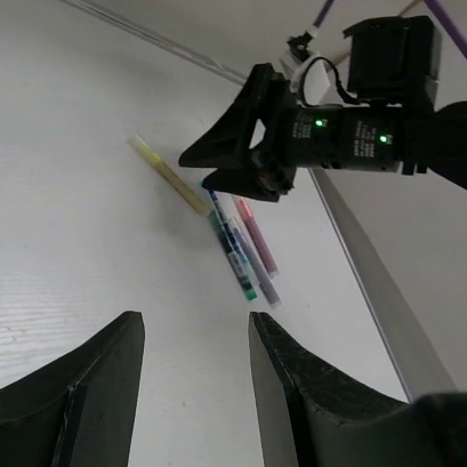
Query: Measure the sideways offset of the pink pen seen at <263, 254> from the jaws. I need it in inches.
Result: right 2.8 in
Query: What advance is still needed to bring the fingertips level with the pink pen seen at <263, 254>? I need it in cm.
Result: 28.9 cm
